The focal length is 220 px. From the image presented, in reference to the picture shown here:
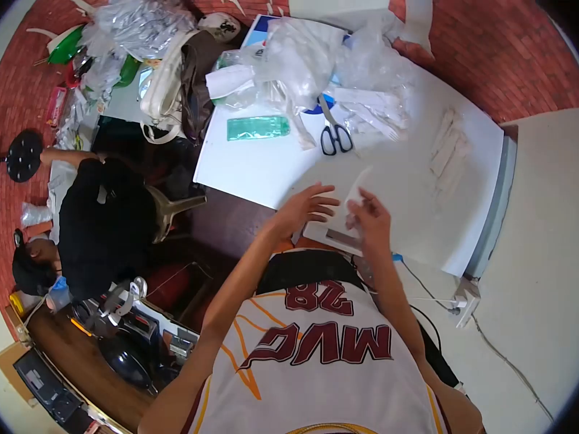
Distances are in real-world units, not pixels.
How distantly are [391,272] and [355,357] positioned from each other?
185 millimetres

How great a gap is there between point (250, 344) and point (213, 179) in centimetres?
45.3

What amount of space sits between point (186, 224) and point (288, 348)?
140.1 cm

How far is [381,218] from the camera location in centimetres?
40.2

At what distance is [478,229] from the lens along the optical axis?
561 millimetres

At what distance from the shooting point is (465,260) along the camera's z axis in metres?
0.595

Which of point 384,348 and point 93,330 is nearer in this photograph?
point 384,348

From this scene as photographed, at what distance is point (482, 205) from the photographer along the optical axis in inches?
21.42

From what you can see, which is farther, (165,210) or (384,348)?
(165,210)

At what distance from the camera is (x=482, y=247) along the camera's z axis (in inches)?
22.13

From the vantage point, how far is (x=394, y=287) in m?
0.366

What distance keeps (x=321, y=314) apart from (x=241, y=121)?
496 millimetres

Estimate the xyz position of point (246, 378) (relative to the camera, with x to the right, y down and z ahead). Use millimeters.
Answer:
(-47, 186, 203)

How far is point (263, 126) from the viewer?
21.29 inches

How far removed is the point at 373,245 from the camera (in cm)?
37.7

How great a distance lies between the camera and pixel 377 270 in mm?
375

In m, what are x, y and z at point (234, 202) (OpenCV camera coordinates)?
(-0.369, -0.094, 1.455)

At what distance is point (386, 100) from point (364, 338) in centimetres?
51.8

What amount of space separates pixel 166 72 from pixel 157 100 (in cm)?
8.8

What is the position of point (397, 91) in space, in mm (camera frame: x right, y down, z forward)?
(301, -343, 487)
